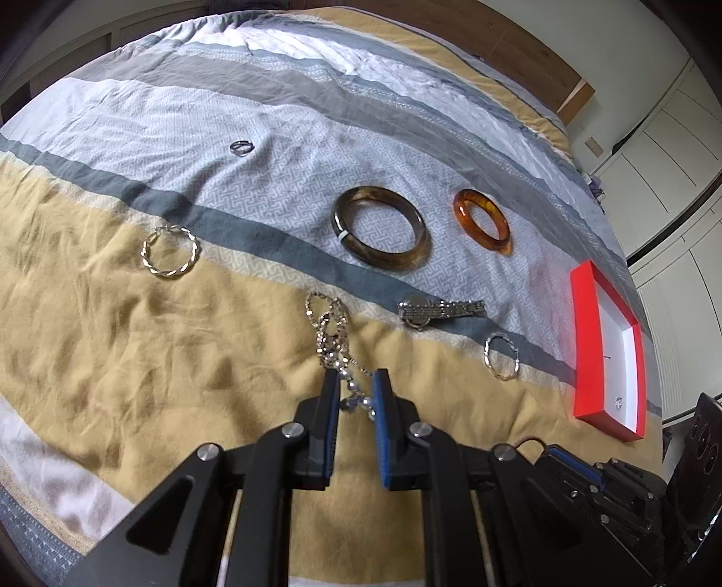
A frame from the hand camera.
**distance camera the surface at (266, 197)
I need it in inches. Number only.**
7.2

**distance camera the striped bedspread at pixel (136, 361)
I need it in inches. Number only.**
4.3

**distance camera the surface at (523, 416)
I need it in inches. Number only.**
7.0

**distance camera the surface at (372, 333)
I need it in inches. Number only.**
6.6

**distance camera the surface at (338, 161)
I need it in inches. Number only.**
8.7

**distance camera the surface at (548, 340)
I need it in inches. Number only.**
9.0

